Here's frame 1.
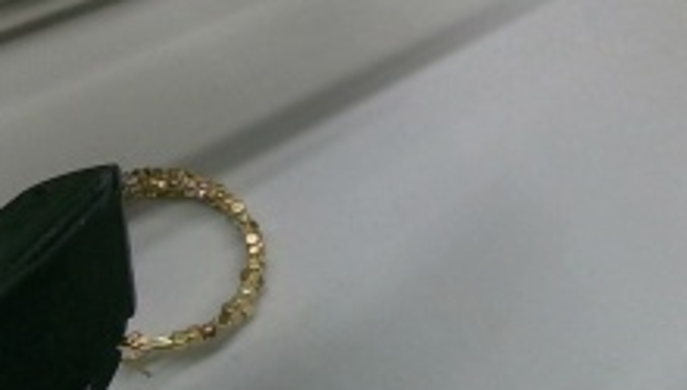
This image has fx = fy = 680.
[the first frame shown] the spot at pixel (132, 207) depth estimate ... 159 mm
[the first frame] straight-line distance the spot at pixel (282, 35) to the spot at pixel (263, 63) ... 13 mm
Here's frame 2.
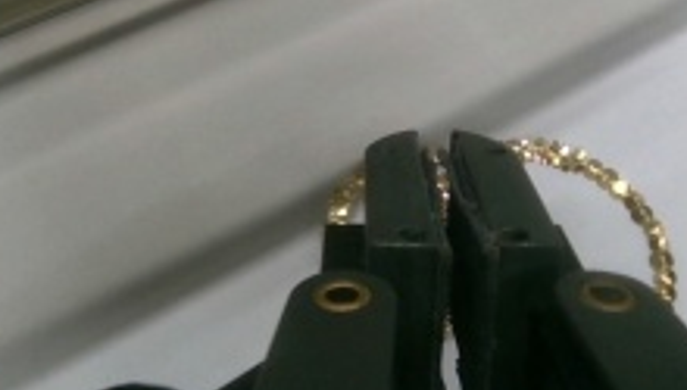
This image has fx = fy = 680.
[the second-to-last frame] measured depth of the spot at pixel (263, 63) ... 189 mm
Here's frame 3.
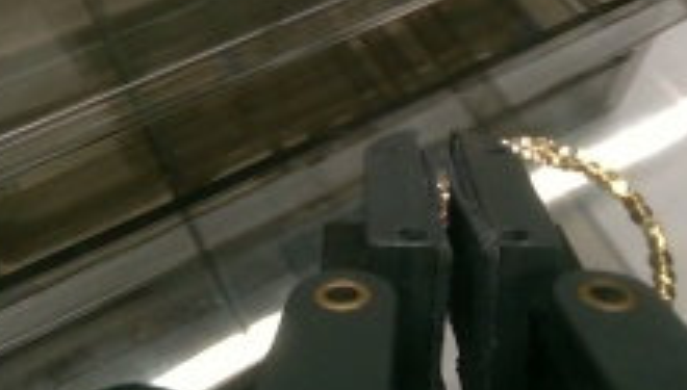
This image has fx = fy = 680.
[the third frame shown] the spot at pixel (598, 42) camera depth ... 184 mm
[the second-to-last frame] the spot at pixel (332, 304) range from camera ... 74 mm
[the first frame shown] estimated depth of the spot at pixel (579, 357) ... 147 mm
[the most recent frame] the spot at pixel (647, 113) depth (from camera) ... 249 mm
